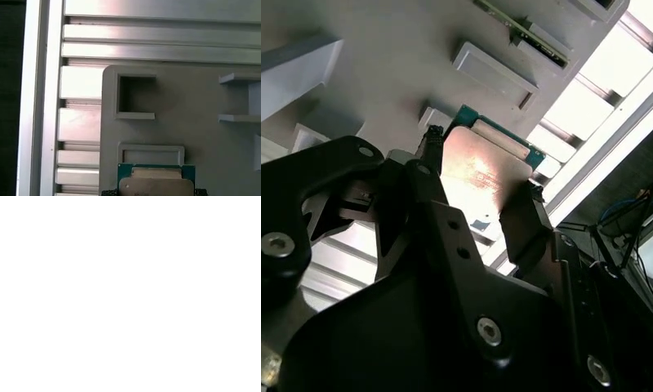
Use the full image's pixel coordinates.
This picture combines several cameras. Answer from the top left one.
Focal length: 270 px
From the camera's viewpoint, the farther of the point at <15, 58> and the point at <104, 178> is the point at <15, 58>.
From the camera's viewpoint, the farther of the point at <137, 135> and the point at <20, 48> is the point at <20, 48>.
The point at <46, 132> appears at a camera distance of 26 centimetres.
The camera's distance to the point at <256, 153> comes out to 24 centimetres.
The point at <115, 20> lies at roughly 26 centimetres from the camera.
